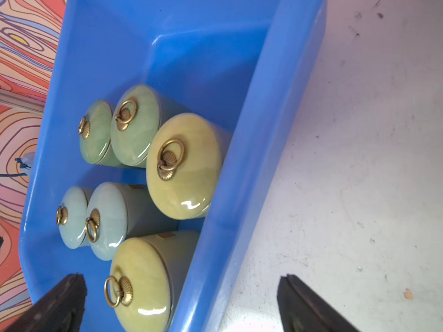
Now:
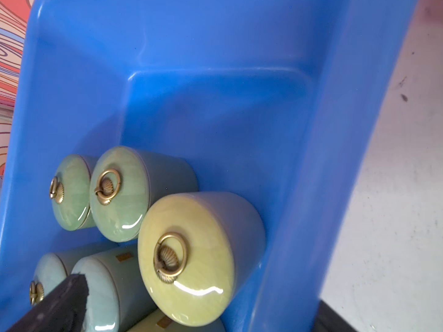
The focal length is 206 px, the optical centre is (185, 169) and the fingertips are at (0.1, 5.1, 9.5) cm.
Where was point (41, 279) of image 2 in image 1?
[67, 204]
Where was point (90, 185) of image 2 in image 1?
[110, 118]
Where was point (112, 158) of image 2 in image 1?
[131, 93]
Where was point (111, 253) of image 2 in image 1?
[125, 183]
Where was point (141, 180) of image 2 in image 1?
[153, 107]
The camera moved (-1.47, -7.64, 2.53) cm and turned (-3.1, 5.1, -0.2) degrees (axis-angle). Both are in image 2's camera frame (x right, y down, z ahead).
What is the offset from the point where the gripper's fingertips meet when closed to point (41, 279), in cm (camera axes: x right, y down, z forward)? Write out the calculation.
In image 1: (67, 204)
Lens distortion: small
With the camera's turn undone = (67, 204) rotated by (3.1, -5.1, 0.2) degrees = (42, 194)
Parallax in y = 194 - 279 = -85 px
Pixels from centre = 194 - 169 = 25 px
Depth = (focal length · move down - pixels from centre · move ahead) / parallax = (206 · (-7.64) - 25 · 2.53) / (-85) = (-1573.84 - 63.25) / (-85) = -1637.09 / (-85) = 19.3 cm
Right of the camera ≈ -13.5 cm
Down from the camera ≈ 9.5 cm
From the fingertips = (right, down, depth) - fingertips = (-13.5, 9.5, 19.3) - (0.1, 5.1, 9.5) = (-13.6, 4.4, 9.8) cm
Between the fingers? no
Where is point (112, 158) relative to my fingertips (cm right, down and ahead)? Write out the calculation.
In image 1: (131, 93)
Lens distortion: small
With the camera's turn undone = (131, 93) rotated by (3.1, -5.1, 0.2) degrees = (110, 77)
Parallax in y = 77 - 158 = -81 px
Pixels from centre = 77 - 169 = -92 px
Depth = (focal length · move down - pixels from centre · move ahead) / parallax = (206 · (-7.64) - (-92) · 2.53) / (-81) = (-1573.84 - (-232.76)) / (-81) = -1341.08 / (-81) = 16.6 cm
Right of the camera = (x - centre x) · depth / focal length = (112 - 185) · 16.6 / 206 = -5.9 cm
Down from the camera = (y - centre y) · depth / focal length = (158 - 169) · 16.6 / 206 = -0.9 cm
From the fingertips = (right, down, depth) - fingertips = (-5.9, -0.9, 16.6) - (0.1, 5.1, 9.5) = (-6.0, -6.0, 7.1) cm
Between the fingers? no
